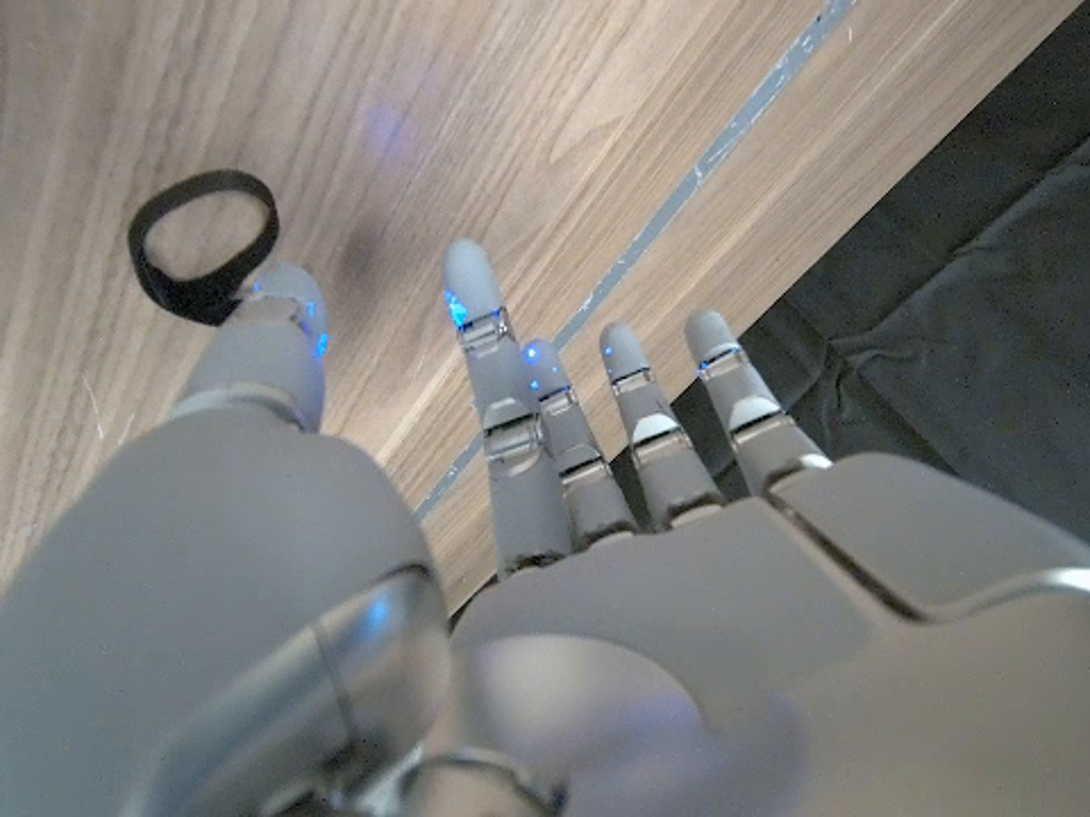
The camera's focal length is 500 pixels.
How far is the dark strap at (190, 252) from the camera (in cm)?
16.5
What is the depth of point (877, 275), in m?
0.487
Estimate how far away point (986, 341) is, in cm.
43.7
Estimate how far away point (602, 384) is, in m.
0.428
